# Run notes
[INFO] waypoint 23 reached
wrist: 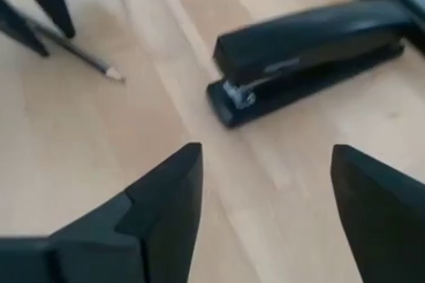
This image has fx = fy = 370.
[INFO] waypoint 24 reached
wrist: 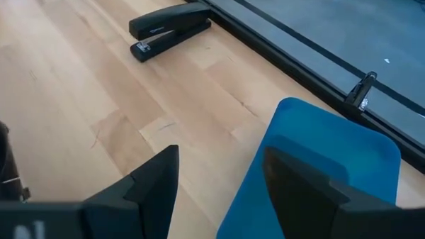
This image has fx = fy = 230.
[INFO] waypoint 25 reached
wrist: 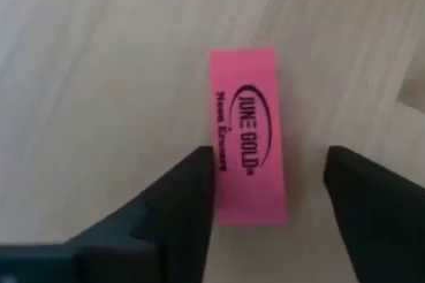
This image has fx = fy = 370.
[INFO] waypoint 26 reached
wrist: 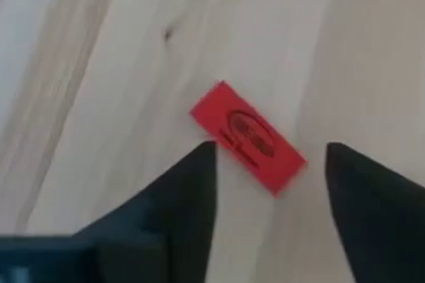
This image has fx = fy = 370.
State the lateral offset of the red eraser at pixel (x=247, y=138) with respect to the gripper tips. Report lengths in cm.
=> Left 0.7 centimeters
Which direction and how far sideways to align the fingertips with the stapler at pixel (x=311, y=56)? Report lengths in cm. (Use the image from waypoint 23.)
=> Right 3.5 centimeters
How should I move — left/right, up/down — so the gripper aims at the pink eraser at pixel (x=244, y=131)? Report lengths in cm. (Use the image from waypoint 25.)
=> Left 0.9 centimeters, up 1.5 centimeters
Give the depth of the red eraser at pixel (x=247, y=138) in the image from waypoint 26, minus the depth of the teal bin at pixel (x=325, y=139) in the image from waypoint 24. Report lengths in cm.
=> -12.2 centimeters
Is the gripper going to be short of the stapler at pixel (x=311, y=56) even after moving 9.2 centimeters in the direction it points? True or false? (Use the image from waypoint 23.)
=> True
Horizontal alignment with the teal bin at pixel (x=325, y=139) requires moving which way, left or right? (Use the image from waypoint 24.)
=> Right
